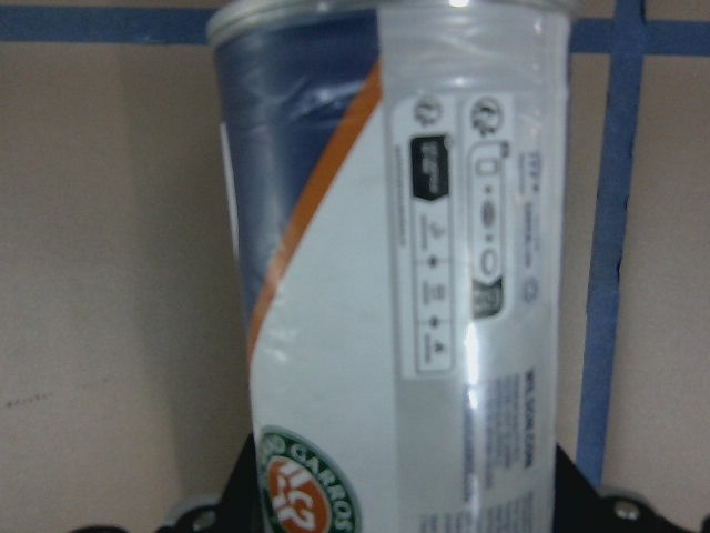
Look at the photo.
greater camera distance (the surface at [91, 183], the surface at [336, 47])	The surface at [91, 183].
deeper object, the surface at [356, 220] vs the surface at [54, 339]	The surface at [54, 339].
depth at the surface at [594, 472]	175 mm.
estimated depth of the surface at [350, 483]	95 mm.
range to the surface at [40, 373]	165 mm.
distance from the surface at [594, 472] to the surface at [350, 483]	118 mm.
